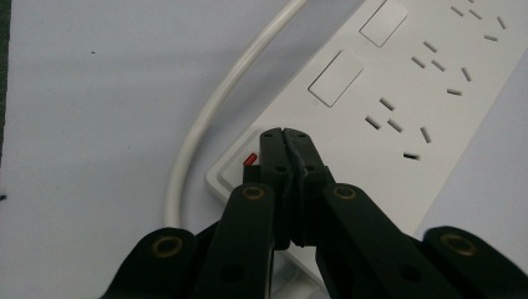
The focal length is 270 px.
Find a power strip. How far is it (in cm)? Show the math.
Pixel: (389, 96)
Endpoints: (310, 61), (461, 153)
Size in pixels = sqrt((461 - 310)^2 + (153 - 61)^2) = 177 px
Real size: about 8.4 cm
Distance = focal length * real size / size in pixels = 270 * 8.4 / 177 = 12.8 cm
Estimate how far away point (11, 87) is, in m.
0.13
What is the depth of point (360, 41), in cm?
13.4
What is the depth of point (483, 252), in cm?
5.7
